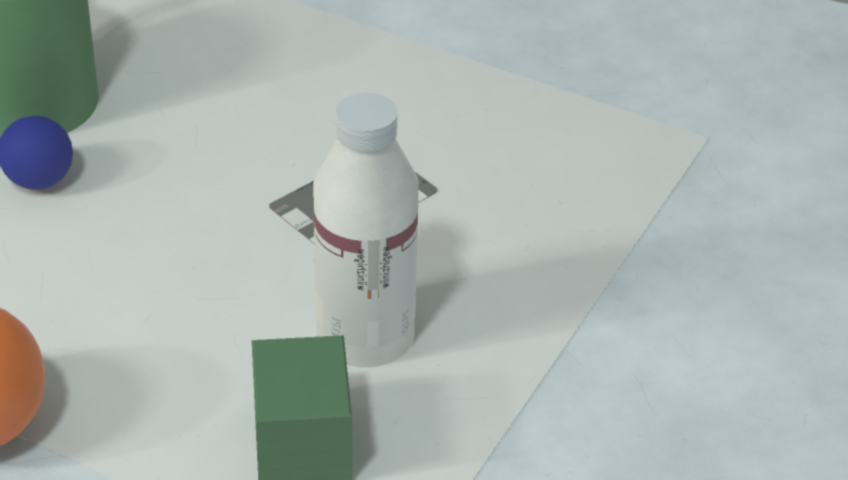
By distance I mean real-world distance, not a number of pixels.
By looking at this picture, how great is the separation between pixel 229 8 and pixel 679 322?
0.395 metres

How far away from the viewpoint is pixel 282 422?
2.925ft

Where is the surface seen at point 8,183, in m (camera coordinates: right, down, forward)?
(-0.242, -0.033, 1.092)

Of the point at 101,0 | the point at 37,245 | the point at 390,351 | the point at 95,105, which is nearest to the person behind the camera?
the point at 390,351

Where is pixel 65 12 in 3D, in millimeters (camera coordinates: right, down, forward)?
(-207, -131, 1079)

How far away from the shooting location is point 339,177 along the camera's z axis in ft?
3.004

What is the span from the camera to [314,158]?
1.116 m

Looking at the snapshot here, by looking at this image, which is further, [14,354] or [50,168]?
[50,168]

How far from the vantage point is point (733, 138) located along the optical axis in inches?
44.98

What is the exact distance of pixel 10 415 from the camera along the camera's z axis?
902 mm

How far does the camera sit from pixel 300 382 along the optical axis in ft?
2.980

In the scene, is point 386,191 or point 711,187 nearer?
point 386,191

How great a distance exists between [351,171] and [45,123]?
241 mm

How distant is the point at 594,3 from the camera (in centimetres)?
124.9

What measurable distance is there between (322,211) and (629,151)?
0.268 meters

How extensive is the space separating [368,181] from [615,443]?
0.607 feet

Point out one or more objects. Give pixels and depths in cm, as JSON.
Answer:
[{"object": "ball", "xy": [35, 152], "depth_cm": 105.9}, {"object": "bottle", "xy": [366, 235], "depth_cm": 92.5}]

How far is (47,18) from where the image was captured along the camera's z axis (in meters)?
1.072
